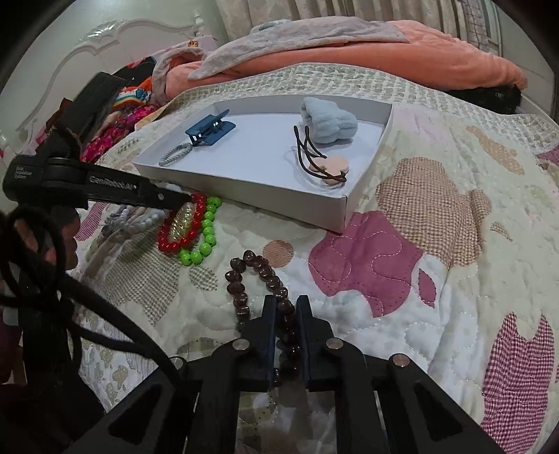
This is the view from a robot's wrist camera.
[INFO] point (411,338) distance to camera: 9 centimeters
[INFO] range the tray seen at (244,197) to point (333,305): 11 centimeters
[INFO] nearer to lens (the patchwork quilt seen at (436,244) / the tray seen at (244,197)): the patchwork quilt
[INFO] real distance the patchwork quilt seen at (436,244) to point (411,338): 7 centimeters
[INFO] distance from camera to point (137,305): 14 centimeters
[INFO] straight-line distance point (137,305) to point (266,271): 11 centimeters
